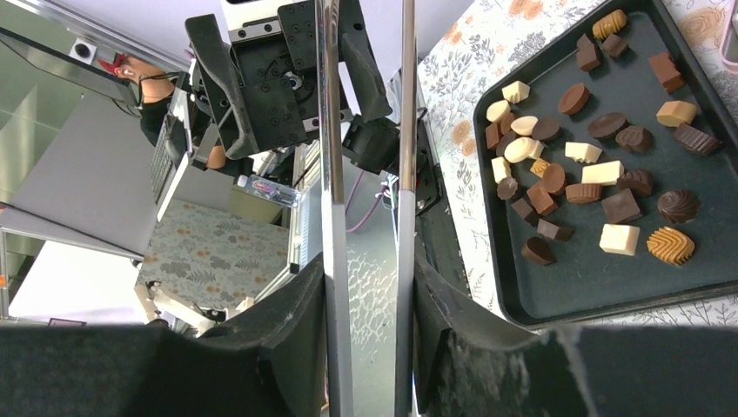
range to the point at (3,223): 186 centimeters
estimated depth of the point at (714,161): 31 centimeters
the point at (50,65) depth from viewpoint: 73 centimeters
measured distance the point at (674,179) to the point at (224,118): 38 centimeters
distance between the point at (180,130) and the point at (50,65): 26 centimeters
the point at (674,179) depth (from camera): 33 centimeters
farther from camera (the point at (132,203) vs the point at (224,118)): the point at (132,203)
